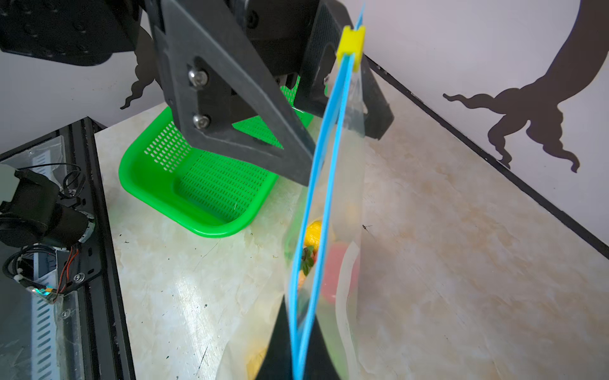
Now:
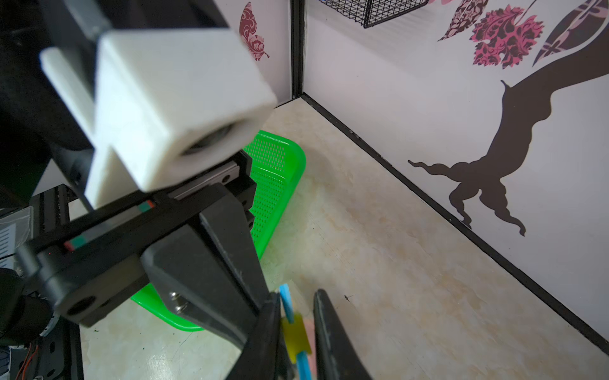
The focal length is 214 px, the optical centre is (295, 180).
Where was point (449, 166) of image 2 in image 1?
[494, 96]
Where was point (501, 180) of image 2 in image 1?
[560, 105]
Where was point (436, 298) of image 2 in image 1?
[462, 232]
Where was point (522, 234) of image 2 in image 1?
[574, 170]
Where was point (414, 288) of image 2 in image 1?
[438, 222]
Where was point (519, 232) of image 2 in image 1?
[570, 168]
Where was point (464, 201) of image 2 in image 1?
[506, 137]
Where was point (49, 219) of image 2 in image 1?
[79, 148]
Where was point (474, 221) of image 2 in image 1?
[515, 160]
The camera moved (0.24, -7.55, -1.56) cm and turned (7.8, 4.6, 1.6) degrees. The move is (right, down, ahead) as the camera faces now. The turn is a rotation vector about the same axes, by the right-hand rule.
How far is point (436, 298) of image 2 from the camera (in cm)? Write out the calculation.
In image 1: (462, 232)
Lens distortion: small, but non-square pixels can throw off triangulation
Estimated depth ≈ 39.5 cm
